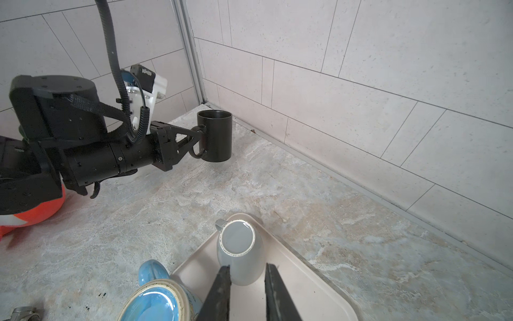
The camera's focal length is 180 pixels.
1. Which is safer from a crop that removes the bottom part of the photo, the grey mug at (239, 249) or the black mug at (218, 136)?
the black mug
2. If detections are sorted by top-left-origin y in ascending order, which comes first, the black mug at (218, 136) or the grey mug at (239, 249)?
the black mug
3. Suppose the grey mug at (239, 249) and the black mug at (218, 136) were aligned directly in front of the lens, one behind the other. Which would be hidden, the black mug at (218, 136) or the grey mug at (239, 249)?
the black mug
